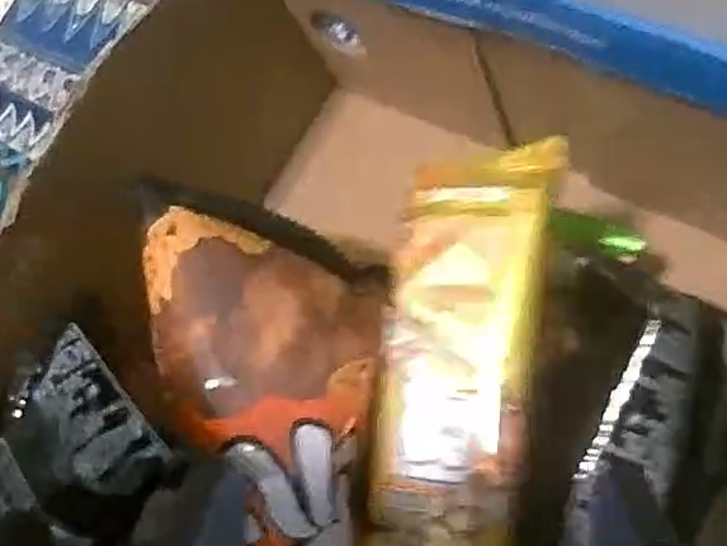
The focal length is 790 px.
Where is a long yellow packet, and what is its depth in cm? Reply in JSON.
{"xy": [471, 250], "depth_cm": 20.7}
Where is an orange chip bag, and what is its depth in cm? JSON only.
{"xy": [267, 330], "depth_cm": 21.2}
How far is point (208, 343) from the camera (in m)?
0.21
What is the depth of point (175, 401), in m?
0.21
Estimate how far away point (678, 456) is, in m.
0.21
